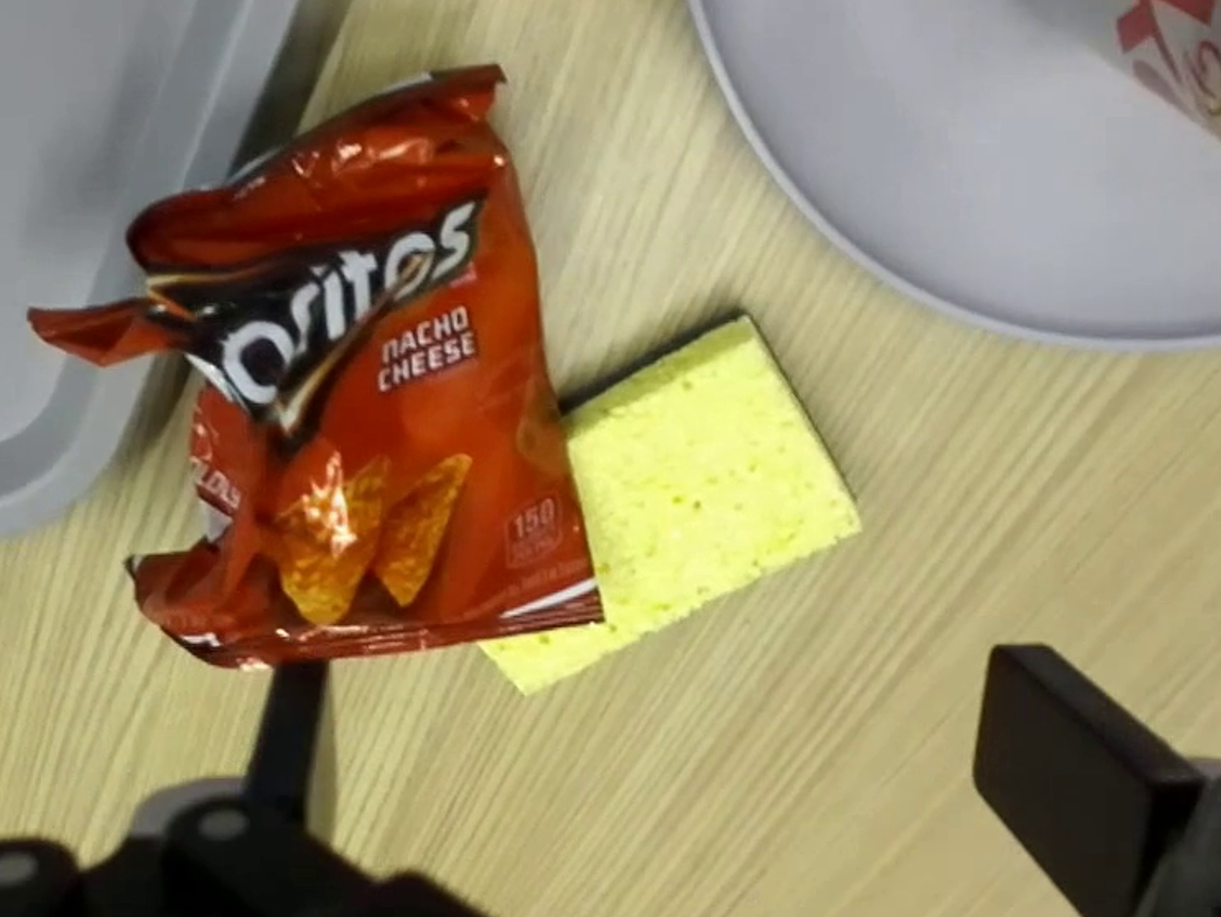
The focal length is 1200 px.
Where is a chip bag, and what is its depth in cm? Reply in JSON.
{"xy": [344, 270], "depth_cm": 23.3}
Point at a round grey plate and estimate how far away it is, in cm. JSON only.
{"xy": [1009, 180], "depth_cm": 28.1}
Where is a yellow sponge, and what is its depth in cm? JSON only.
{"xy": [710, 484], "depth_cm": 31.6}
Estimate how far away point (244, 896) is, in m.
0.101
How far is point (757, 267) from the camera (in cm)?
29.9
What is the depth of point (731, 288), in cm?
30.3
